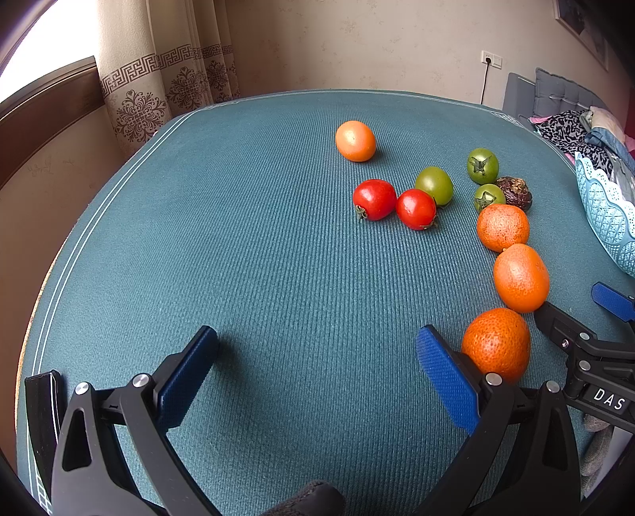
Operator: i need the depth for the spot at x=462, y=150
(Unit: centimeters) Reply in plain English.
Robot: Roughly 23.1 cm.
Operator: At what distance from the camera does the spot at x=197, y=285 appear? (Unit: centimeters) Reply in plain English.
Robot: About 13.4 cm from the camera.
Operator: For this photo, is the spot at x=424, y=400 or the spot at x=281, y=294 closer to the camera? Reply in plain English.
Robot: The spot at x=424, y=400 is in front.
